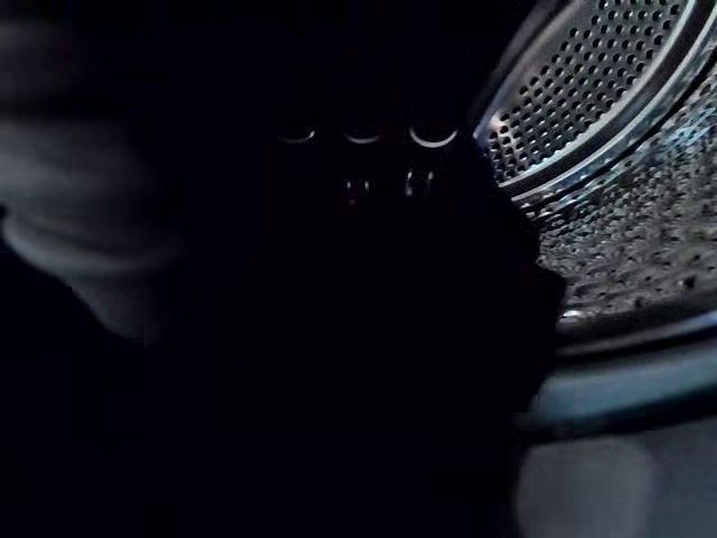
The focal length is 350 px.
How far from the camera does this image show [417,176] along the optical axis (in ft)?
0.310

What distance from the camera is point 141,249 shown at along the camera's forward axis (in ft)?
0.242

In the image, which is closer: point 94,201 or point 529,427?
point 94,201

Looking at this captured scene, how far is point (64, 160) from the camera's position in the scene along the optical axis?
76mm

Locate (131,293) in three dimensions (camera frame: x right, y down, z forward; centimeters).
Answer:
(-4.9, 0.1, 7.8)

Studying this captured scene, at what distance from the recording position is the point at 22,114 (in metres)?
0.064

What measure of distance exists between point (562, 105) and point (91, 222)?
490 millimetres

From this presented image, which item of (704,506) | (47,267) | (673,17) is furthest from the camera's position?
(673,17)

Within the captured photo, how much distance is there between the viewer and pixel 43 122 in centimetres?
6.8

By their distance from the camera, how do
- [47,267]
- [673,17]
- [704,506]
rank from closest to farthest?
[47,267] → [704,506] → [673,17]

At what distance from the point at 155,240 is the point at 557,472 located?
15.8 centimetres

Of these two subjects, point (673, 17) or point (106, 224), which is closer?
point (106, 224)

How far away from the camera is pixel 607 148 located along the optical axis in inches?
16.10

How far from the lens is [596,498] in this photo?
0.135 meters

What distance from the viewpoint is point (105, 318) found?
0.267ft

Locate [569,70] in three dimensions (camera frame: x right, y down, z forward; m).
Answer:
(0.237, -0.238, 0.381)

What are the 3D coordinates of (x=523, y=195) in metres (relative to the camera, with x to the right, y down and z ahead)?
(0.224, -0.121, 0.456)

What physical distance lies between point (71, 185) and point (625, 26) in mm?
493

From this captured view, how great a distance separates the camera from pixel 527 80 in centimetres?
39.0

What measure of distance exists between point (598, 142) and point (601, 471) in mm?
412

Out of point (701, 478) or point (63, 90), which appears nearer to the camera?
point (63, 90)

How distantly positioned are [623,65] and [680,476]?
42.0 centimetres

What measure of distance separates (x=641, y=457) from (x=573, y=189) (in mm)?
377
